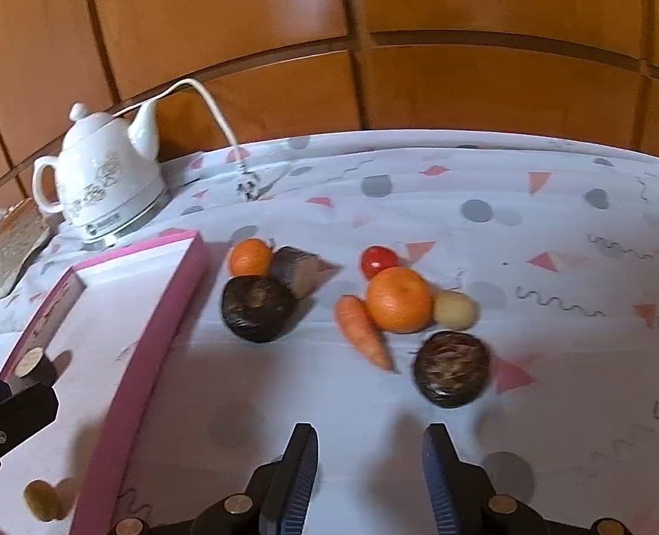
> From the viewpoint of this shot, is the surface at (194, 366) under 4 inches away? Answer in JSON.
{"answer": false}
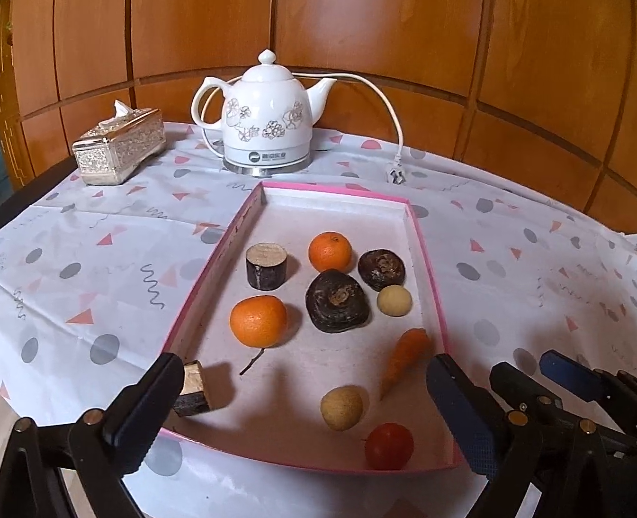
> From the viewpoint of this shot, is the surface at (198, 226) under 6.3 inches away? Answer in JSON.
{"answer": false}
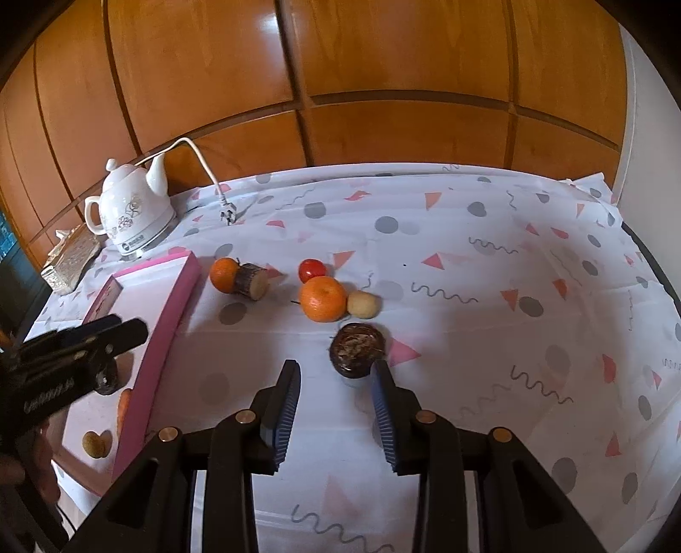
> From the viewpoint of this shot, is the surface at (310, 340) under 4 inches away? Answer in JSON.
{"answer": false}
